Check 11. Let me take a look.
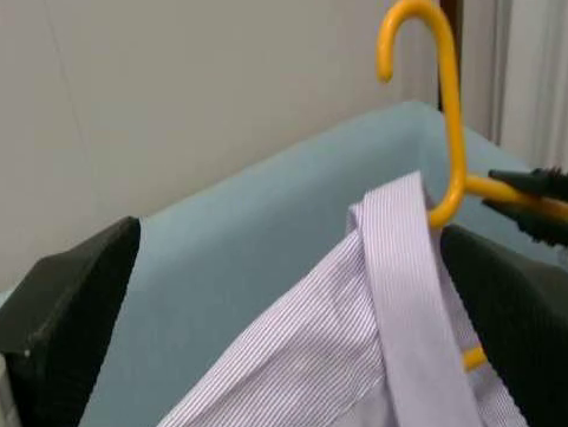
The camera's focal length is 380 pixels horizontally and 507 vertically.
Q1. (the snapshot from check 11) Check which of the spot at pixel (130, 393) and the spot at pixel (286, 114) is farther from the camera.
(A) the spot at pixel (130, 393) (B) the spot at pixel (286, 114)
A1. (B) the spot at pixel (286, 114)

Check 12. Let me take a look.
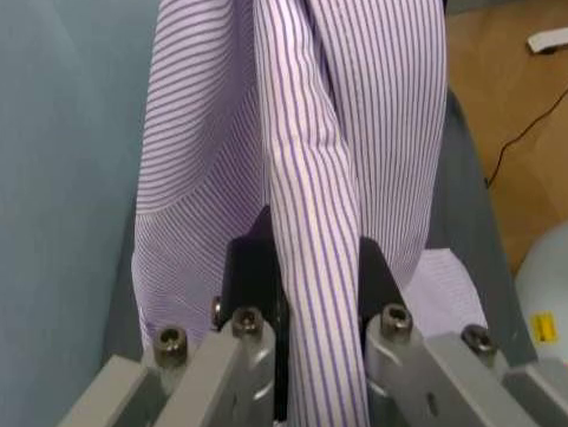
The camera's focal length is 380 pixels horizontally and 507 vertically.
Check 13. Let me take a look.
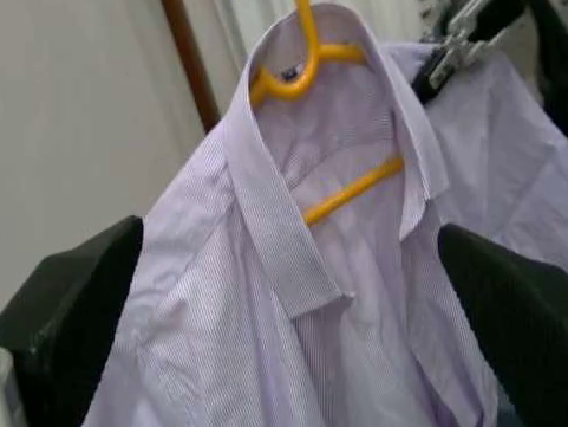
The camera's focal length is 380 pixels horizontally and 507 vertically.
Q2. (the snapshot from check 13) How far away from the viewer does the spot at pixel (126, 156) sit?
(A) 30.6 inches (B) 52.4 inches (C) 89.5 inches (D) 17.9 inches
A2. (A) 30.6 inches

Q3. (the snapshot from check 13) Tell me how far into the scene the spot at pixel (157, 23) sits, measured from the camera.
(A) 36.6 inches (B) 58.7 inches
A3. (A) 36.6 inches

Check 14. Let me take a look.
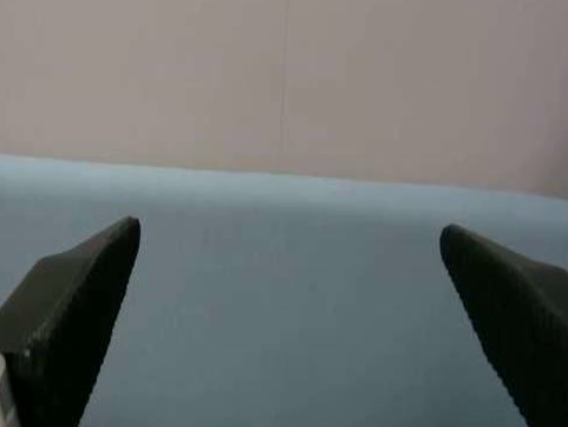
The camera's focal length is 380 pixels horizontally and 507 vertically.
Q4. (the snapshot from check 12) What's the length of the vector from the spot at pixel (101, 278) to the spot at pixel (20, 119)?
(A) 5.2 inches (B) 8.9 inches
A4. (B) 8.9 inches

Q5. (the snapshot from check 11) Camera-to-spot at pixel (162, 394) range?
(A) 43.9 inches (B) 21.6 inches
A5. (B) 21.6 inches

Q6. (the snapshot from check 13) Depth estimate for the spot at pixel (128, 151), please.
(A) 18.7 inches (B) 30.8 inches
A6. (B) 30.8 inches

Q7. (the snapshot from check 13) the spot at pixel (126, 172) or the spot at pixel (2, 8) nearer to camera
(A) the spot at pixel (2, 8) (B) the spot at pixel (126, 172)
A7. (A) the spot at pixel (2, 8)

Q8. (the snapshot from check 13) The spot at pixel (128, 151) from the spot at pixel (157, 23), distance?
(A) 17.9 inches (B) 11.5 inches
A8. (B) 11.5 inches

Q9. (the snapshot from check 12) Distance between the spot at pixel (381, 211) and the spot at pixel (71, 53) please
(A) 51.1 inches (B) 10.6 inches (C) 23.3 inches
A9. (C) 23.3 inches

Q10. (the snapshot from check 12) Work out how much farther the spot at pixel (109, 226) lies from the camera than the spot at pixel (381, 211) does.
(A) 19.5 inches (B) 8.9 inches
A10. (A) 19.5 inches

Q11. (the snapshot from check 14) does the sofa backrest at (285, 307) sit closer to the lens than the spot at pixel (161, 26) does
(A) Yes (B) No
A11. (A) Yes

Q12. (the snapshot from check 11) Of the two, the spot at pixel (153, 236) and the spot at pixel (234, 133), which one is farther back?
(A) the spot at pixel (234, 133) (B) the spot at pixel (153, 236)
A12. (A) the spot at pixel (234, 133)

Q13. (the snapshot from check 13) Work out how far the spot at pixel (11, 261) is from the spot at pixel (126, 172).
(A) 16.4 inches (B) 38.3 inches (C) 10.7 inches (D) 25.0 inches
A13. (C) 10.7 inches

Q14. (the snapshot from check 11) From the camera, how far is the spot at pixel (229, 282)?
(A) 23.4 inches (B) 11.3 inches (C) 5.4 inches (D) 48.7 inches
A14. (A) 23.4 inches

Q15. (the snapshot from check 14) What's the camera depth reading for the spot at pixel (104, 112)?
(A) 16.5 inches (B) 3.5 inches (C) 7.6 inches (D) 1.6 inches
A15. (A) 16.5 inches

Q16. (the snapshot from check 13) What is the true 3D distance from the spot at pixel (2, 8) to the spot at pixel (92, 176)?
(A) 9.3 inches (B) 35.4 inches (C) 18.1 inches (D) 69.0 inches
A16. (A) 9.3 inches

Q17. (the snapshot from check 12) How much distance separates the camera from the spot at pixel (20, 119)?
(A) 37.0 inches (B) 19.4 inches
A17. (B) 19.4 inches

